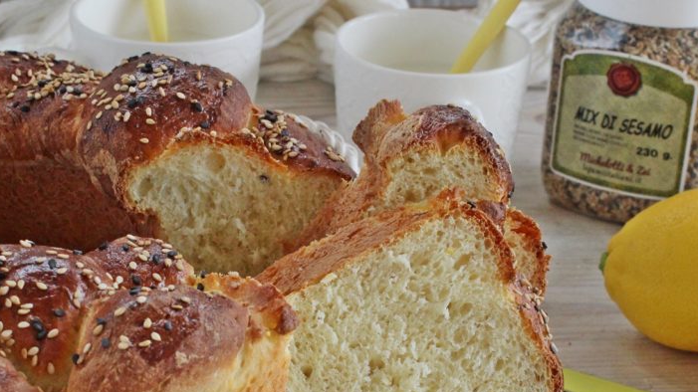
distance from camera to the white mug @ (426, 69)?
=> 89.8 cm
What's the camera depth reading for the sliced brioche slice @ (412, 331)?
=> 61.6 cm
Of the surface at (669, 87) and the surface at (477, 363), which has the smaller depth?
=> the surface at (477, 363)
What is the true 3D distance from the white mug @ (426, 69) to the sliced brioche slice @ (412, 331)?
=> 31.1 cm
